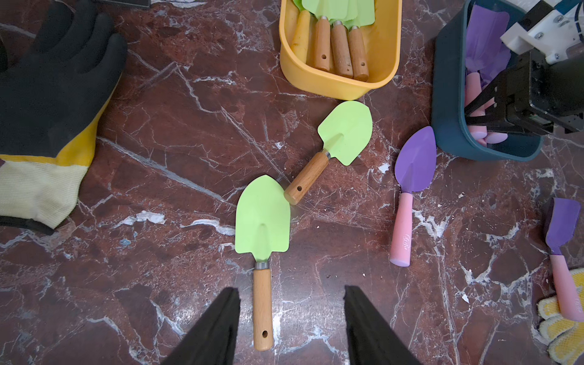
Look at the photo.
With x increasing to the right across the image, is the x-coordinate of the pointed green shovel located at [345, 128] less than that of the black glove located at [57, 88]?
Answer:
No.
Which way would a fan aimed from the purple shovel located at [416, 158] at the black glove push the air, right or left as seen by the camera?
Answer:
Left.
If the gripper always grabs whichever remaining object is closest to the camera, would it grab the black glove later than the purple shovel located at [416, 158]?
Answer:
No.
In a depth map where nearer surfaces are rendered brighter, which of the black glove or the pointed green shovel located at [345, 128] would appear darker?
Answer:
The pointed green shovel.
Reading the image line by line, starting at the top like a page of text, which of the purple shovel located at [416, 158] or the black glove comes earlier?
Answer:
The black glove.
